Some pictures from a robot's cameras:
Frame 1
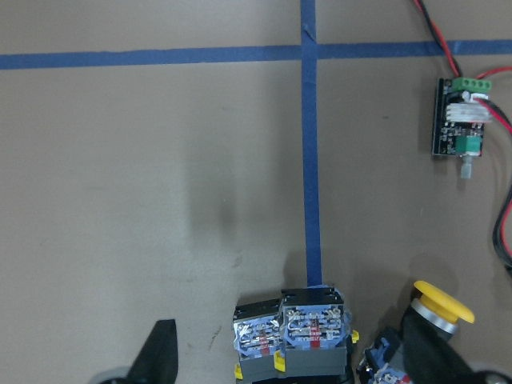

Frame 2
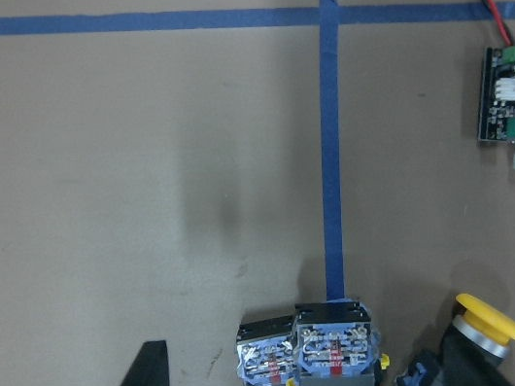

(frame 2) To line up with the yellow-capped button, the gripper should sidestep right.
